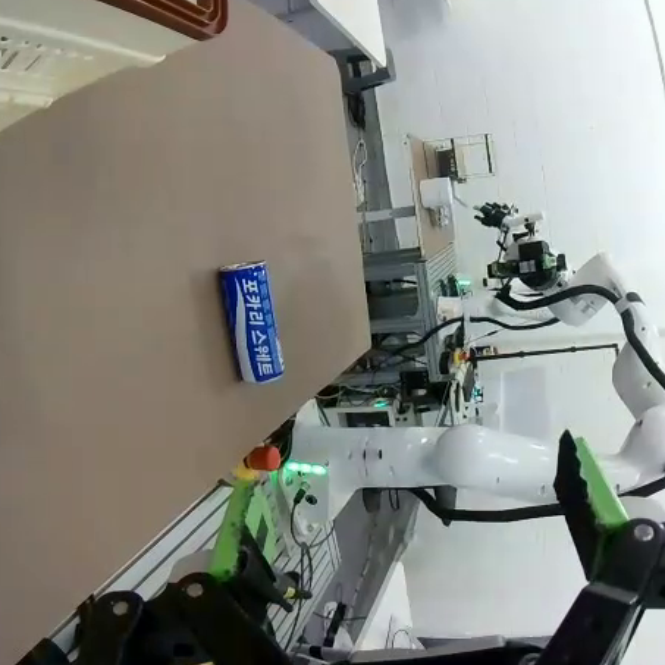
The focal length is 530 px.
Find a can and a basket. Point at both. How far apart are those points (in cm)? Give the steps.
Can: pixel (253, 323), depth ≈ 56.7 cm
Basket: pixel (27, 44), depth ≈ 16.4 cm
Gap in the image plane ≈ 10.8 cm
Depth gap = 56.7 - 16.4 = 40.3 cm
Distance = √(gap in the image plane² + depth gap²) = √(10.8² + 40.3²) = 41.7 cm
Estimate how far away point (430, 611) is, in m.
3.201
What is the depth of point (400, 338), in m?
2.812
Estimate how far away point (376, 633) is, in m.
1.076
